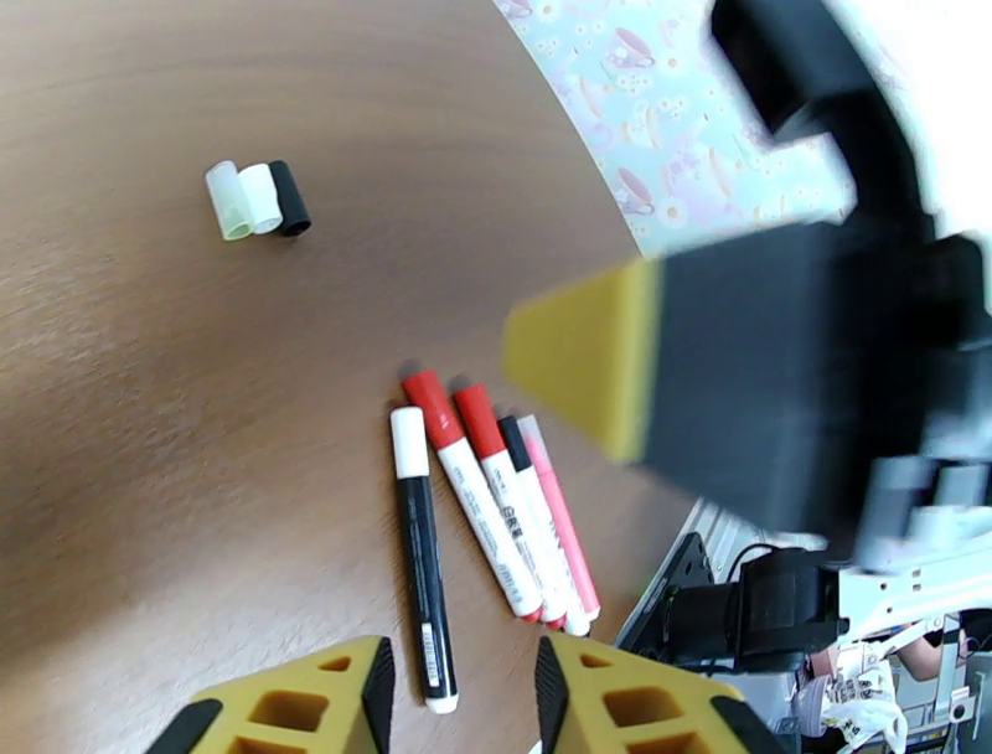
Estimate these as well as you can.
Starting at the white cap at x=256, y=179 and applying the offset to the black pen at x=439, y=685 twice, on which side of the black pen at x=439, y=685 do you land, left or right? -> Right.
Would rotating the camera to the right push the white cap at x=256, y=179 further from the centre of view? -> Yes.
